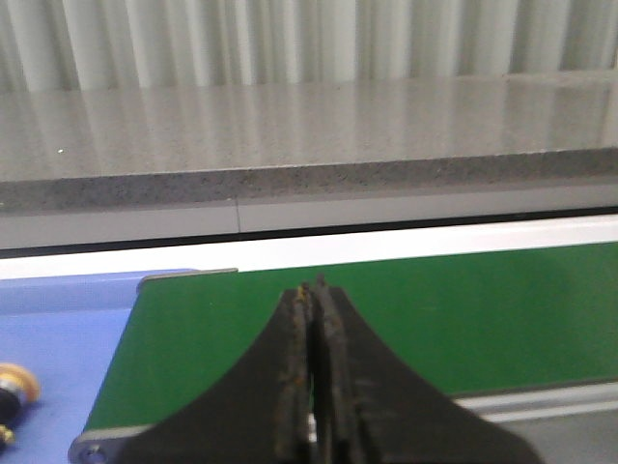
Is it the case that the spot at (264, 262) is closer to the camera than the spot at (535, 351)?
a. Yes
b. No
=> b
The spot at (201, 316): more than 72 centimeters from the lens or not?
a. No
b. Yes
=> a
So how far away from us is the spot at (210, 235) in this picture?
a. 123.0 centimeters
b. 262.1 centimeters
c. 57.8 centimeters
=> c
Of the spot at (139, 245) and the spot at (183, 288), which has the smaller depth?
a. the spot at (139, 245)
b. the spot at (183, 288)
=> b
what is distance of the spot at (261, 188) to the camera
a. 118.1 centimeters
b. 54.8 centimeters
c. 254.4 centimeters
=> b
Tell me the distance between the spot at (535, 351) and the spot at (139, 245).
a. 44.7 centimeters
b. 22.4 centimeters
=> a
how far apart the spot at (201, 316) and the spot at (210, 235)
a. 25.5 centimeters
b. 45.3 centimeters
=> a
